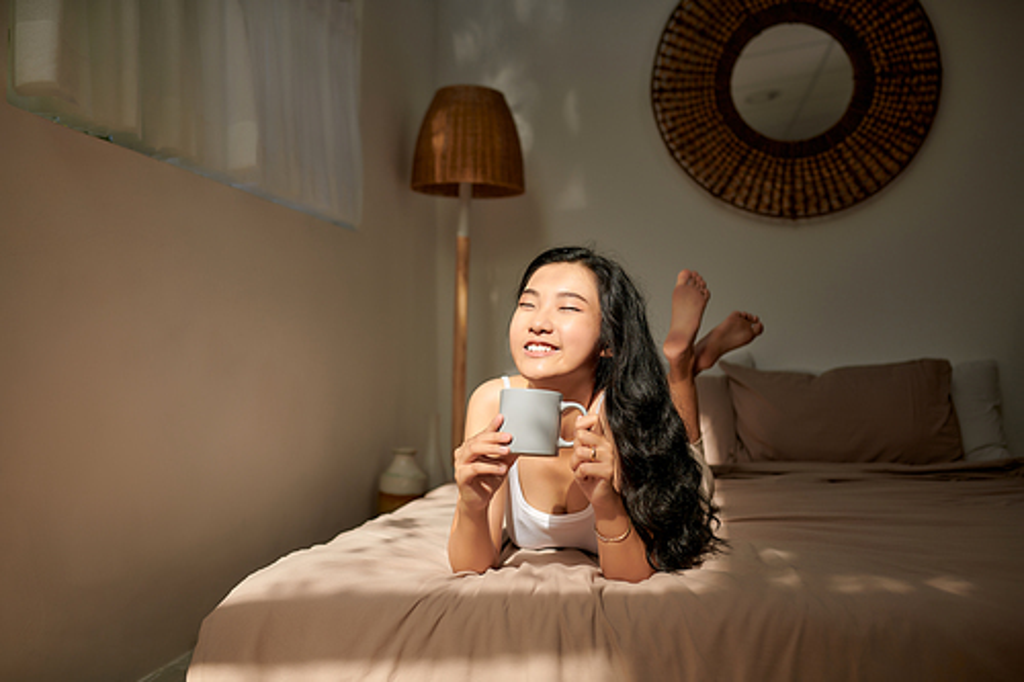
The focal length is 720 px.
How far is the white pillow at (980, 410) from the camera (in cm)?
249.4
